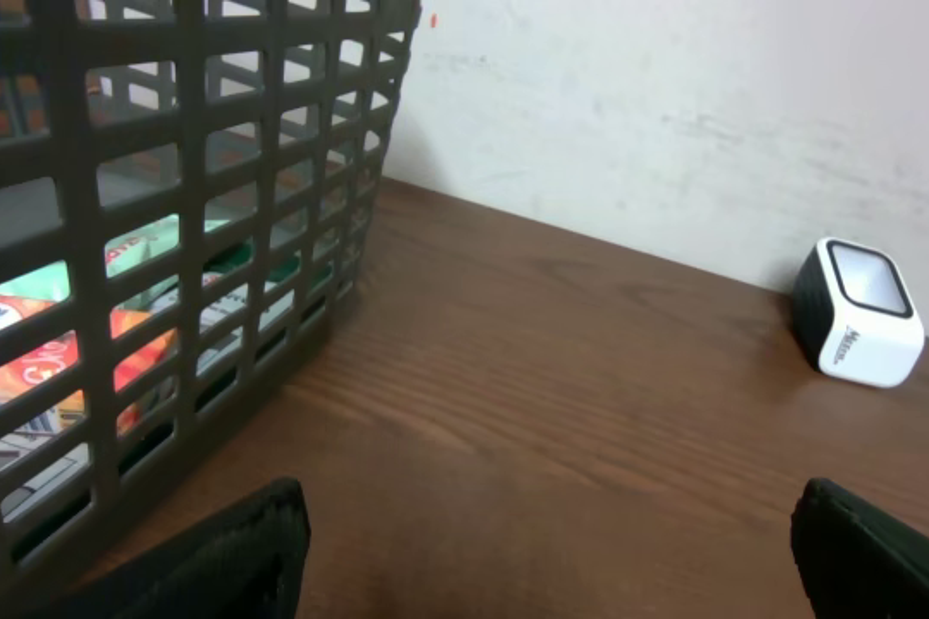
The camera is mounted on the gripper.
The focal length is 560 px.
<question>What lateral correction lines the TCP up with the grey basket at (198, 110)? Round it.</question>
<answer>4 in to the left</answer>
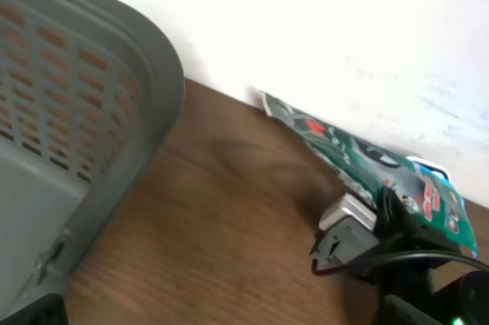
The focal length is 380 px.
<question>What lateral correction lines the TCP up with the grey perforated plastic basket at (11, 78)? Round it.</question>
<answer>8 in to the left</answer>
